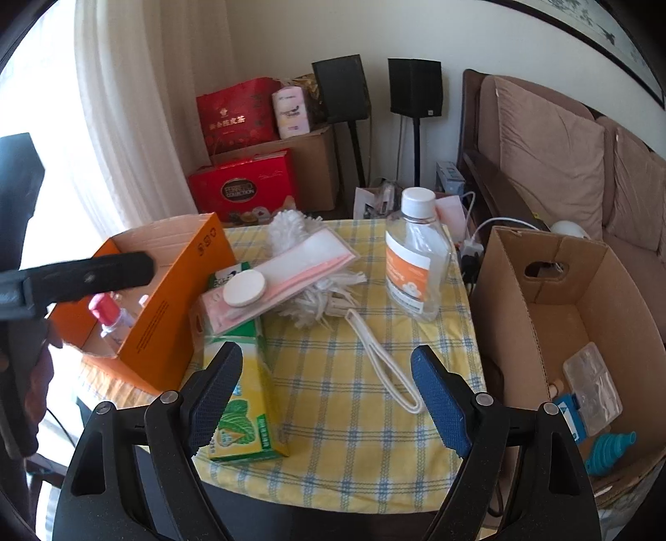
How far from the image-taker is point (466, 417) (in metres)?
0.06

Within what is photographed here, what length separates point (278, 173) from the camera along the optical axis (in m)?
0.65

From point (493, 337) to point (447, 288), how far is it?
8.5 cm

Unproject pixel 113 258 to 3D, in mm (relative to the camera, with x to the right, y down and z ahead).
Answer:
(-103, -9, 92)

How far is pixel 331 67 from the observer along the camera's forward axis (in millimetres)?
569

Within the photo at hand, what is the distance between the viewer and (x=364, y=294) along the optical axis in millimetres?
303

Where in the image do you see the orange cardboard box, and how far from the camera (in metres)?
(167, 300), 0.232 metres

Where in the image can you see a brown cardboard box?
(562, 316)

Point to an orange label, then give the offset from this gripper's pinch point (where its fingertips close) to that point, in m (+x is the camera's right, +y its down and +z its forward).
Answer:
[416, 266], offset (0.078, -0.045, 0.087)

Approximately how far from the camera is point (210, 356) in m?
0.21

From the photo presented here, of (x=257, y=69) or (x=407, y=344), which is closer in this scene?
(x=407, y=344)

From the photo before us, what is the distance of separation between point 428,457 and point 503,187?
25.36 inches

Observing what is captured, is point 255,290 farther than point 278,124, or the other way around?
point 278,124

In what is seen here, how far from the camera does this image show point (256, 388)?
0.610ft

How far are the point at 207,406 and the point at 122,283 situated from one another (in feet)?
0.25

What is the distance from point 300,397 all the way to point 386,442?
0.09 metres

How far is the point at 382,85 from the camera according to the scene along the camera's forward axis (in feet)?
2.53

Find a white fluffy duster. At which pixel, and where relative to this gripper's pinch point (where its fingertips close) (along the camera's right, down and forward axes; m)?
[316, 291], offset (-0.011, -0.021, 0.127)

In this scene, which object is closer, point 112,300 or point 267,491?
point 267,491

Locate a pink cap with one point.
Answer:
(104, 310)

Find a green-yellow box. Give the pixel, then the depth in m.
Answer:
(246, 400), 0.178 m

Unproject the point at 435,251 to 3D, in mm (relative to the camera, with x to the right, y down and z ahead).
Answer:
(92, -21, 203)

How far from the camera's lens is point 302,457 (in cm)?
17.4
